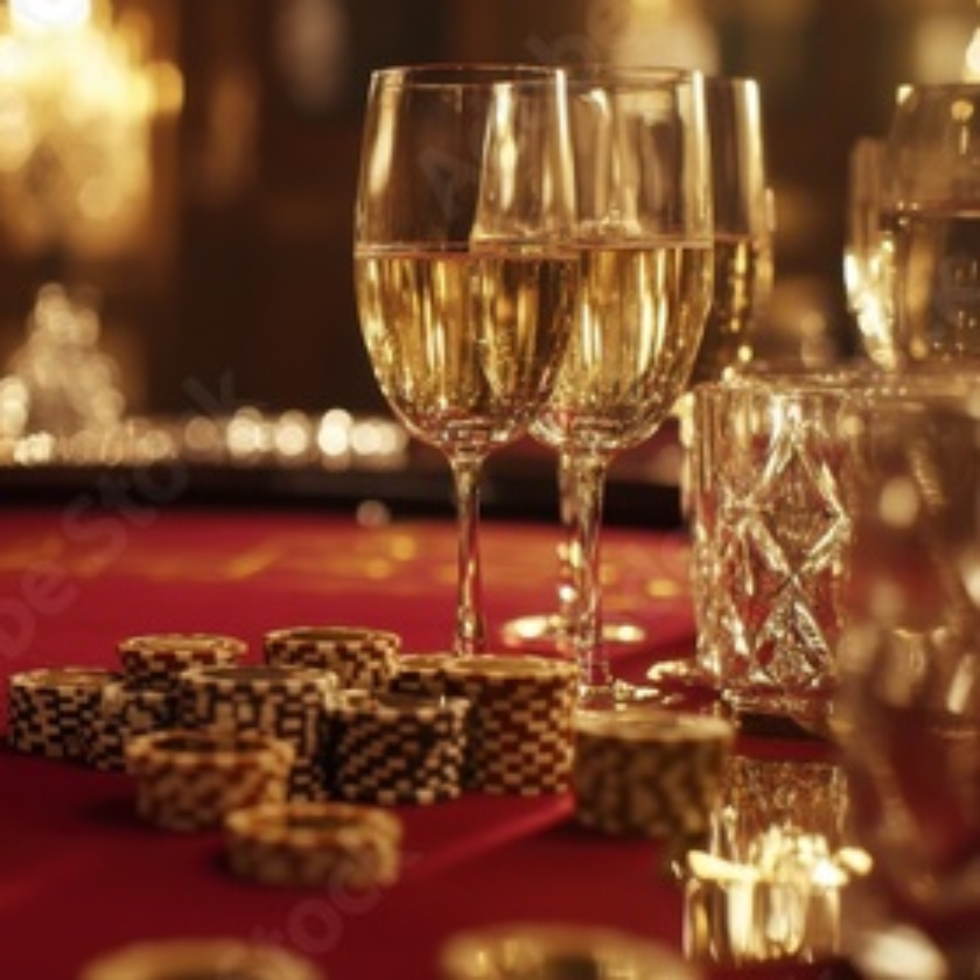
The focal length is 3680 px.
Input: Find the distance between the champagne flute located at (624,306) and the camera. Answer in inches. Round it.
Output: Estimated at 39 inches.
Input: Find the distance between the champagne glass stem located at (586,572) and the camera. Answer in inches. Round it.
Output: Estimated at 39 inches.
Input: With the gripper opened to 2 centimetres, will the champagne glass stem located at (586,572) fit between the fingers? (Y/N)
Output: Y
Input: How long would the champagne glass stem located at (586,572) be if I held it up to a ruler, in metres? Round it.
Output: 0.07 metres.
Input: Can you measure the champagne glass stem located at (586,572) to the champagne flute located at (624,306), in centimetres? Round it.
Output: ~7 centimetres
